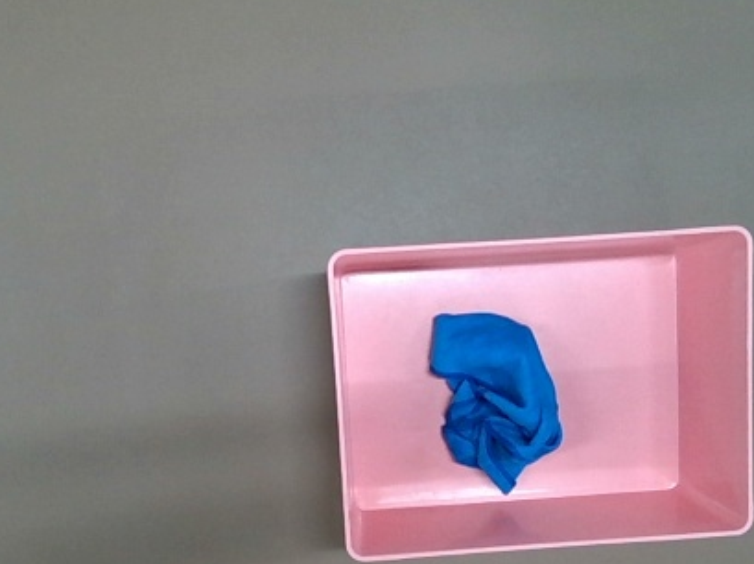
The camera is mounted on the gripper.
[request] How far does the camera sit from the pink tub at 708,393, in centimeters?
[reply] ~58 cm.
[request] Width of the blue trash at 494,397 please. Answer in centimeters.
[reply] ~9 cm.
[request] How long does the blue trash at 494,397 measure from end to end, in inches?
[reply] ~6 in.
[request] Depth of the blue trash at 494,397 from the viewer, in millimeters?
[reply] ~581 mm.
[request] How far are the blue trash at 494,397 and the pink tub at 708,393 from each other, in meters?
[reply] ~0.18 m.
